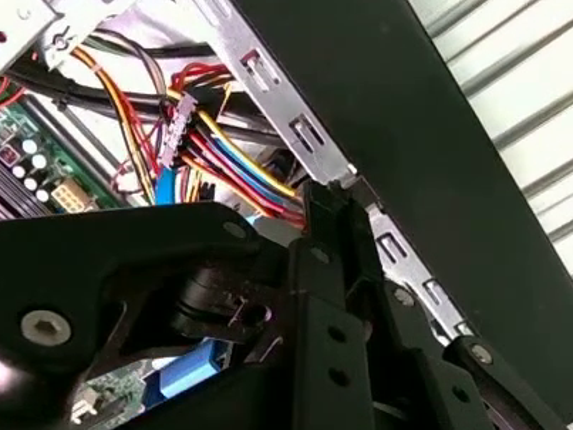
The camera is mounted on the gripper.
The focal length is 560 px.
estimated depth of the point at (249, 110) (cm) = 26.3
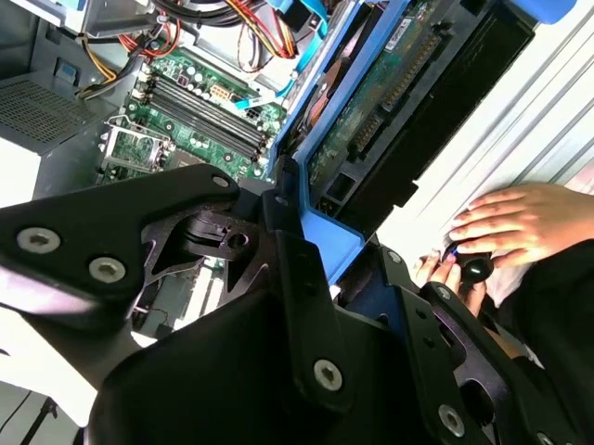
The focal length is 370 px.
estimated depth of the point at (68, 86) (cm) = 40.0
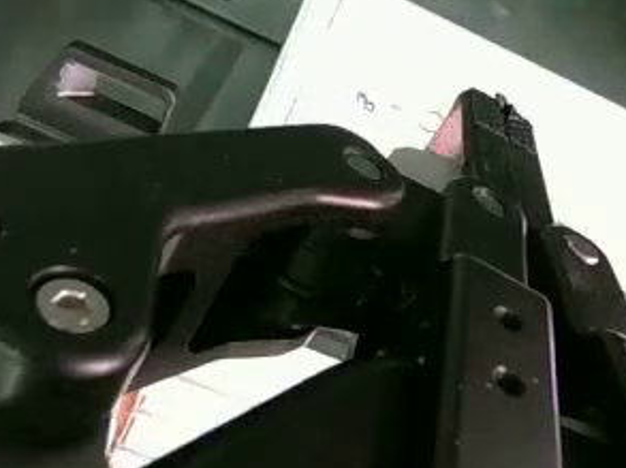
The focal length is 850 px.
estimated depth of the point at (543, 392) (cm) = 8.3
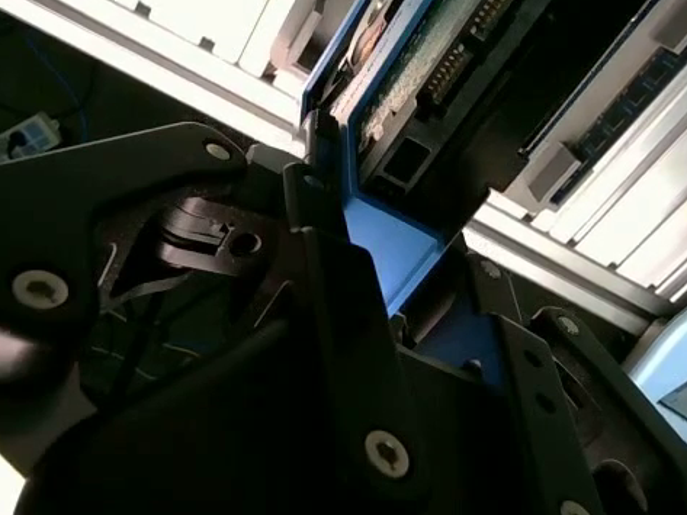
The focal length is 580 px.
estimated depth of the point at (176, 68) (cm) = 33.7
